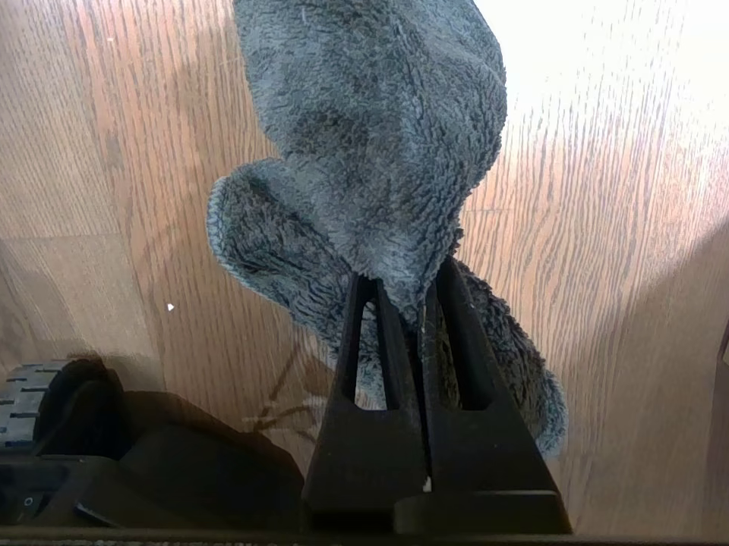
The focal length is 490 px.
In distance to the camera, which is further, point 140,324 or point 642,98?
point 140,324

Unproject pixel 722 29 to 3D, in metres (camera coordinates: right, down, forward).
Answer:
(0.297, -0.202, 0.401)

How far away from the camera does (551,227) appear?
470 mm

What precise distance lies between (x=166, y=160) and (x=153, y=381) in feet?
0.819

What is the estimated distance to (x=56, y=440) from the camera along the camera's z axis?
0.428 meters

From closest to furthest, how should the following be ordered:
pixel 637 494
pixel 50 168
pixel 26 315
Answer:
1. pixel 50 168
2. pixel 26 315
3. pixel 637 494

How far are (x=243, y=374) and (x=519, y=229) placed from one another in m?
0.327

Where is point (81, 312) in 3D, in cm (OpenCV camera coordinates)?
(-29.7, 4.1, 50.7)

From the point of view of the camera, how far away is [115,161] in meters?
0.444

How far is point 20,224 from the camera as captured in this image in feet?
1.538

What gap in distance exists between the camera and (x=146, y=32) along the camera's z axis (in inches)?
15.77

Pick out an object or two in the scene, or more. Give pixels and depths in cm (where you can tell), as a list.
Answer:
- cloth (370, 136)
- floor (65, 151): 44.0 cm

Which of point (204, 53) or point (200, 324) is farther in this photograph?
point (200, 324)

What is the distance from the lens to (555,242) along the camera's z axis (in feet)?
1.562

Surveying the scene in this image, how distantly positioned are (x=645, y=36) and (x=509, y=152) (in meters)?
0.140

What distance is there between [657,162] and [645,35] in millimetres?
111

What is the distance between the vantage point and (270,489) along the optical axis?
1.715 feet

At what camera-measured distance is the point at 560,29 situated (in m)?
0.400
